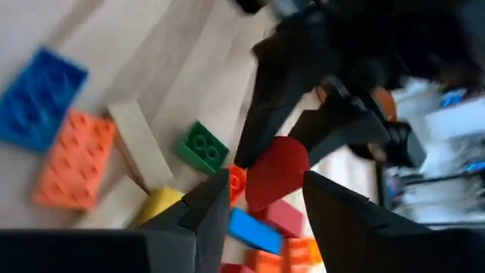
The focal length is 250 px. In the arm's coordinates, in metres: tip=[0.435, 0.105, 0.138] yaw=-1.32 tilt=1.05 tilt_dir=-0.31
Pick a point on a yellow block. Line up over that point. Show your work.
Yellow block: at (165, 196)
Where the gripper would land: (145, 217)
Error right in the image ~ 0.002 m
Error up in the image ~ 0.012 m
Image right, in the arm's axes = (cos(yaw), sin(yaw)) = (cos(-1.32), sin(-1.32)) = (0.248, -0.969)
Image up, in the arm's axes = (-sin(yaw), cos(yaw)) = (0.969, 0.248)
Move = error right * image right + error up * image up = 0.002 * (0.248, -0.969) + 0.012 * (0.969, 0.248) = (0.012, 0.001) m
New position = tip + move = (0.435, 0.105) + (0.012, 0.001) = (0.447, 0.106) m
Length of the move = sqrt(0.012**2 + 0.001**2) = 0.012 m
Lined up before moving (within 0.02 m)? 0.012 < 0.02, so yes
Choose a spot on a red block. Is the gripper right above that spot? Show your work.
Red block: at (278, 215)
Where the gripper would land: (145, 217)
Error right in the image ~ 0.134 m
Error up in the image ~ 0.013 m
Image right, in the arm's axes = (cos(yaw), sin(yaw)) = (cos(-1.32), sin(-1.32)) = (0.248, -0.969)
Image up, in the arm's axes = (-sin(yaw), cos(yaw)) = (0.969, 0.248)
Move = error right * image right + error up * image up = 0.134 * (0.248, -0.969) + 0.013 * (0.969, 0.248) = (0.046, -0.127) m
New position = tip + move = (0.435, 0.105) + (0.046, -0.127) = (0.481, -0.022) m
Length of the move = sqrt(0.046**2 + (-0.127)**2) = 0.135 m
Lined up (within 0.02 m)? 0.135 >= 0.02, so no
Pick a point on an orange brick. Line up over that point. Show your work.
Orange brick: at (71, 175)
Where the gripper would land: (145, 217)
Error right in the image ~ -0.060 m
Error up in the image ~ 0.016 m
Image right, in the arm's axes = (cos(yaw), sin(yaw)) = (cos(-1.32), sin(-1.32)) = (0.248, -0.969)
Image up, in the arm's axes = (-sin(yaw), cos(yaw)) = (0.969, 0.248)
Move = error right * image right + error up * image up = -0.060 * (0.248, -0.969) + 0.016 * (0.969, 0.248) = (0.001, 0.062) m
New position = tip + move = (0.435, 0.105) + (0.001, 0.062) = (0.436, 0.167) m
Length of the move = sqrt(0.001**2 + 0.062**2) = 0.062 m
Lined up before moving (within 0.02 m)? 0.062 >= 0.02, so no
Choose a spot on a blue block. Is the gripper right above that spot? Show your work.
Blue block: at (35, 101)
Where the gripper would land: (145, 217)
Error right in the image ~ -0.091 m
Error up in the image ~ 0.058 m
Image right, in the arm's axes = (cos(yaw), sin(yaw)) = (cos(-1.32), sin(-1.32)) = (0.248, -0.969)
Image up, in the arm's axes = (-sin(yaw), cos(yaw)) = (0.969, 0.248)
Move = error right * image right + error up * image up = -0.091 * (0.248, -0.969) + 0.058 * (0.969, 0.248) = (0.034, 0.103) m
New position = tip + move = (0.435, 0.105) + (0.034, 0.103) = (0.469, 0.208) m
Length of the move = sqrt(0.034**2 + 0.103**2) = 0.108 m
Lined up (within 0.02 m)? 0.108 >= 0.02, so no
